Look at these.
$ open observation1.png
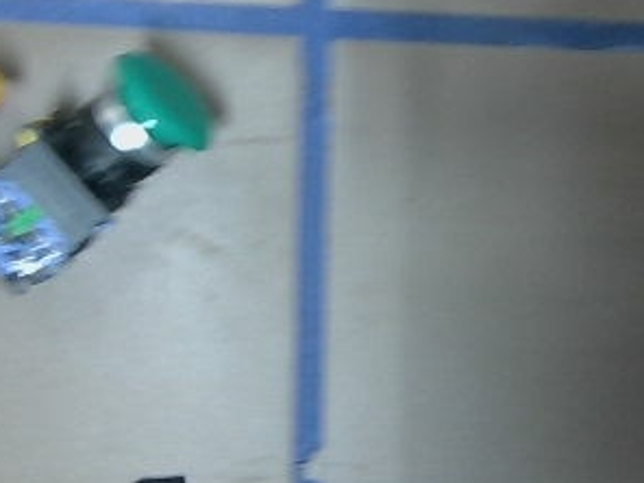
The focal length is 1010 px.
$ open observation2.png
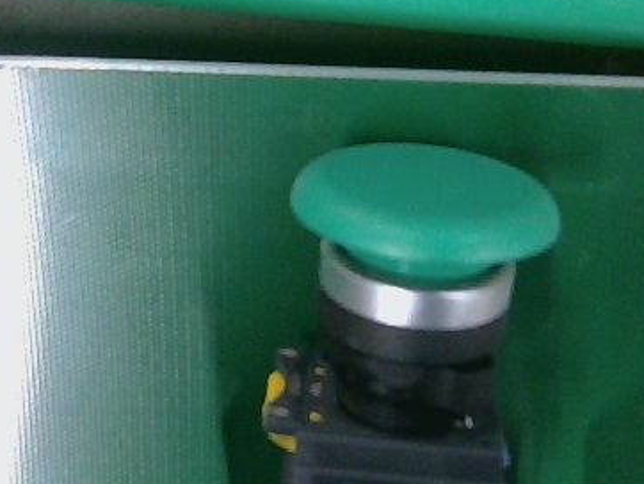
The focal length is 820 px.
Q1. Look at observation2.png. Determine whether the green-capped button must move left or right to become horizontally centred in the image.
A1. left

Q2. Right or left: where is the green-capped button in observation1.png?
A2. left

